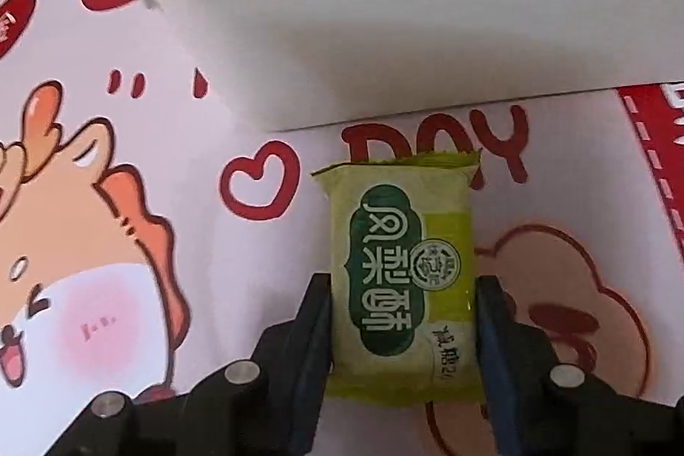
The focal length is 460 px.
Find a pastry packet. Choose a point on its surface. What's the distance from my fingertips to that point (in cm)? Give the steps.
Where the fingertips would meet: pixel (396, 293), depth ≈ 13.1 cm
Pastry packet: pixel (400, 279), depth ≈ 11.1 cm
Ahead = object depth - fingertip depth = 11.1 - 13.1 = -2.0 cm
Right of the fingertips ≈ 0.1 cm
Down from the fingertips ≈ -0.9 cm
Straight-line distance = sqrt(ahead^2 + right^2 + down^2) = sqrt((-2.0)^2 + 0.1^2 + (-0.9)^2) = 2.2 cm
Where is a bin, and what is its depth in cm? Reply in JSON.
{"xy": [475, 27], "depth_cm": 12.1}
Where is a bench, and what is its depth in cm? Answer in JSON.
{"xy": [53, 235], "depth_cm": 14.2}
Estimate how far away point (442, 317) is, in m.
0.11
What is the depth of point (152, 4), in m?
0.09
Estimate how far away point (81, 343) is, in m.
0.13
